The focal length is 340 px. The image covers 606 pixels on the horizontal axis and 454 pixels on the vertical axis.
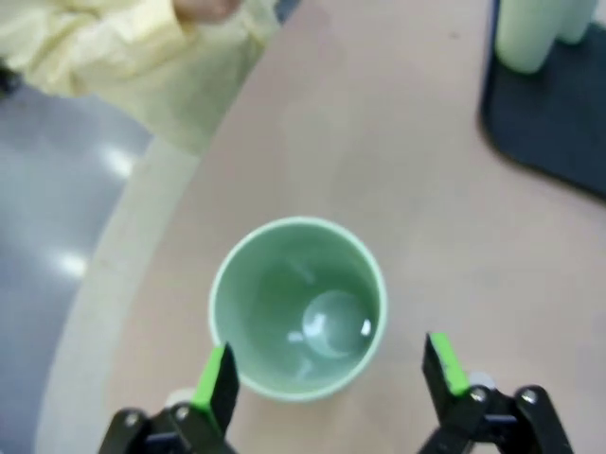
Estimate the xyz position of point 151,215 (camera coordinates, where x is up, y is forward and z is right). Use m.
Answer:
(0.077, 1.447, -0.681)

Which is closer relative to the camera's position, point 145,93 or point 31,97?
point 145,93

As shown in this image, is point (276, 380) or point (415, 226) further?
point (415, 226)

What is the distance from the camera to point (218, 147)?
394 millimetres

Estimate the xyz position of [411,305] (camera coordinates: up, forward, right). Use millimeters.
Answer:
(-66, 294, 97)

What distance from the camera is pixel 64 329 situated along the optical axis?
1390 millimetres

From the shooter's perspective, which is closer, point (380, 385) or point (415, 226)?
point (380, 385)

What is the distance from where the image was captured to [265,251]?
185 mm

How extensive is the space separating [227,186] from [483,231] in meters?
0.271

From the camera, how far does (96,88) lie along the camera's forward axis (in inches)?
17.67

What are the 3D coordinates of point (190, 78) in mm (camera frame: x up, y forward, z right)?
(268, 537, -194)

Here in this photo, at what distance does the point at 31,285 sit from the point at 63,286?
33.1 cm

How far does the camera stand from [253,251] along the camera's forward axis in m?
0.179

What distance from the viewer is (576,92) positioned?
1.023 ft

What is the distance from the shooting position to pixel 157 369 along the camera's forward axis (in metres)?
0.330

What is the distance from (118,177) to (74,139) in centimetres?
59.7

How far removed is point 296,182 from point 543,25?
0.326 meters

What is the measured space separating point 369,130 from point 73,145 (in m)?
2.074

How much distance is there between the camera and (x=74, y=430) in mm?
1221

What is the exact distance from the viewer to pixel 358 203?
33.4cm

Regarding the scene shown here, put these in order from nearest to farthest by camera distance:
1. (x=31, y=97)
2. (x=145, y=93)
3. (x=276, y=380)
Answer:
(x=276, y=380) < (x=145, y=93) < (x=31, y=97)

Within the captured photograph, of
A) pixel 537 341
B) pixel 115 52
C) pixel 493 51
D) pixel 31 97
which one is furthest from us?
pixel 31 97

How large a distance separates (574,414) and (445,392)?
26.8 centimetres
